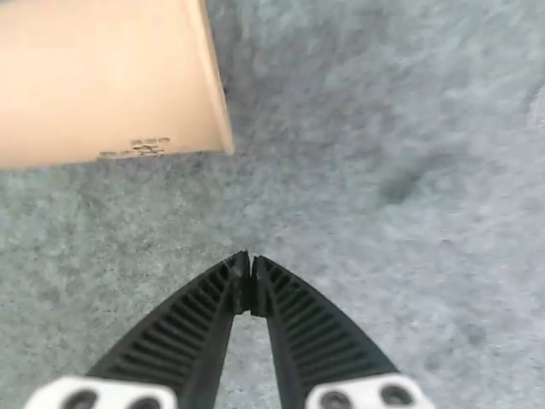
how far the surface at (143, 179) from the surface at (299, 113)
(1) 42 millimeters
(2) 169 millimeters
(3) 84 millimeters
3
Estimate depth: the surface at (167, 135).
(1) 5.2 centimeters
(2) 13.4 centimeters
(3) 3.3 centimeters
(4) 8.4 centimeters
2
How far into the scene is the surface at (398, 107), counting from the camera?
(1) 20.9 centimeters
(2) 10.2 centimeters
1
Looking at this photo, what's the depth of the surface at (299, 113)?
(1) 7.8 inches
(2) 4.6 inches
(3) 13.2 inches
1
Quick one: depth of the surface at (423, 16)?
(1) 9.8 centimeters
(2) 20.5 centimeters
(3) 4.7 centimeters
2
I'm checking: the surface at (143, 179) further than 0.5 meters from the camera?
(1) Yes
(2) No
2
